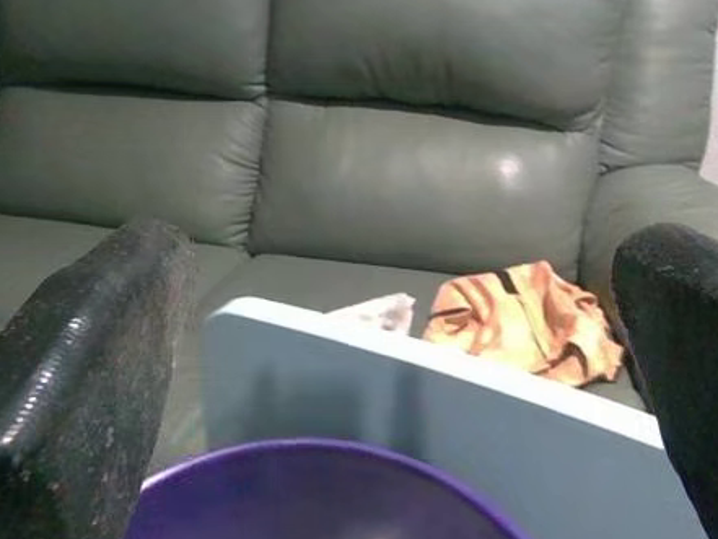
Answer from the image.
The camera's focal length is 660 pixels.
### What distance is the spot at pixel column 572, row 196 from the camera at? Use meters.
0.944 meters

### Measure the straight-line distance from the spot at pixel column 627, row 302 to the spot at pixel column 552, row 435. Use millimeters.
332 millimeters

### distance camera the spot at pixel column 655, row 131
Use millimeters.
950 millimeters

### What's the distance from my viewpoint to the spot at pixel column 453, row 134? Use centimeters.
95.9 centimeters

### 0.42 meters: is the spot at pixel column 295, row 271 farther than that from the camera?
Yes

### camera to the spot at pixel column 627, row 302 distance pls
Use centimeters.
9.9 centimeters

